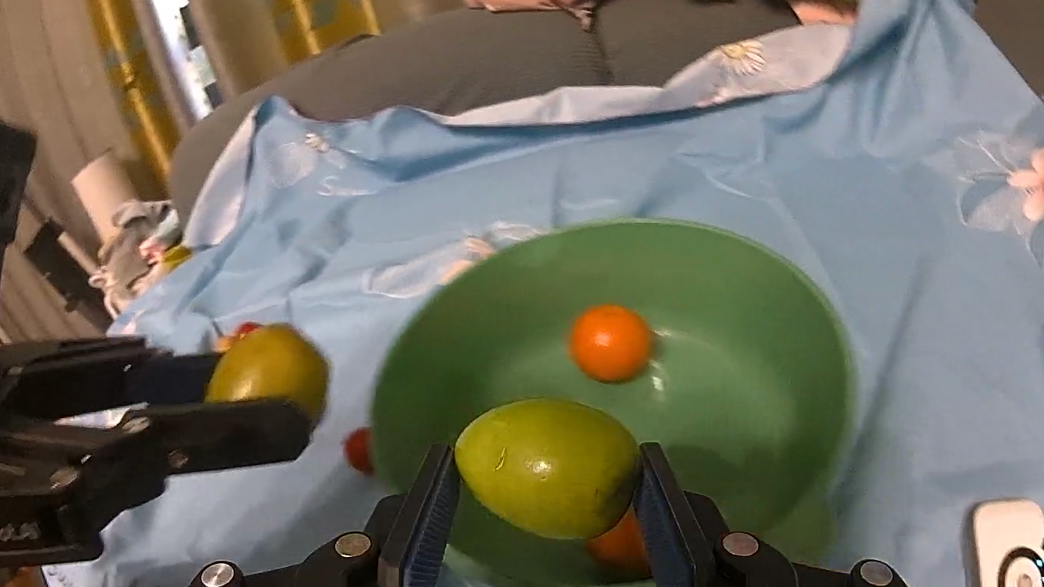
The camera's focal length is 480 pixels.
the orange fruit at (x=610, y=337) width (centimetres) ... 4.7
